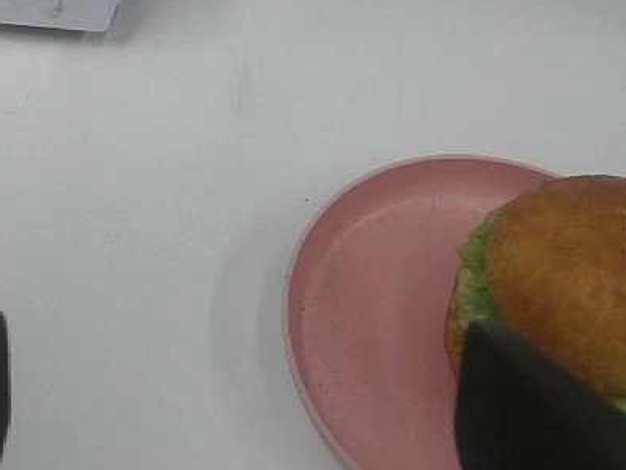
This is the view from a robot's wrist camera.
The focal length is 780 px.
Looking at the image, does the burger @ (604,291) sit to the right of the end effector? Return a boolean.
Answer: true
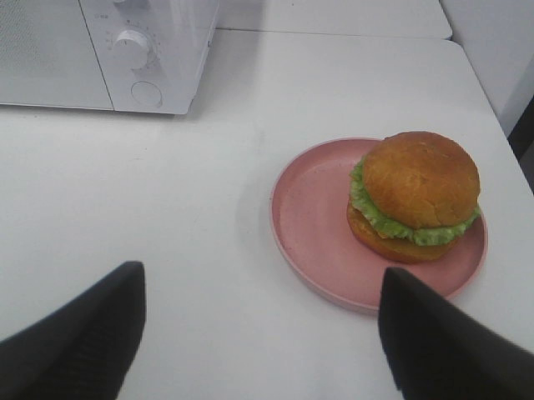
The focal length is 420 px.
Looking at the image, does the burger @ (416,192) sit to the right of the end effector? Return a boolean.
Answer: true
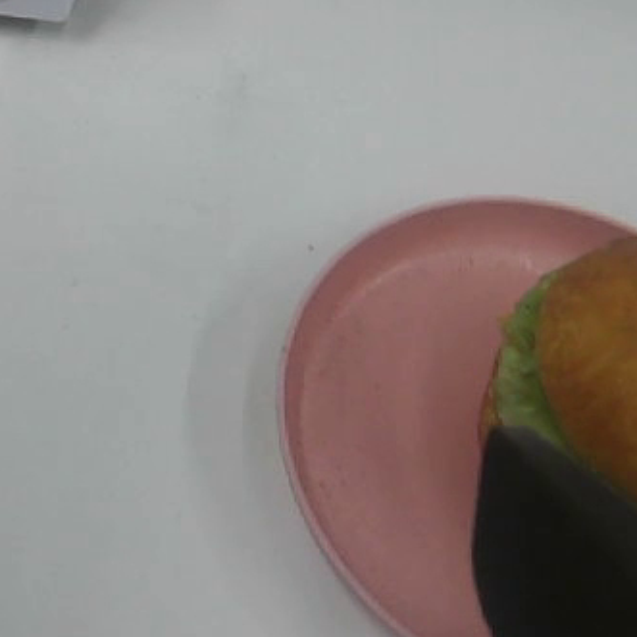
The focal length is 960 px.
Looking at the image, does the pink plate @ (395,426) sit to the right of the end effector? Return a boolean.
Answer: true
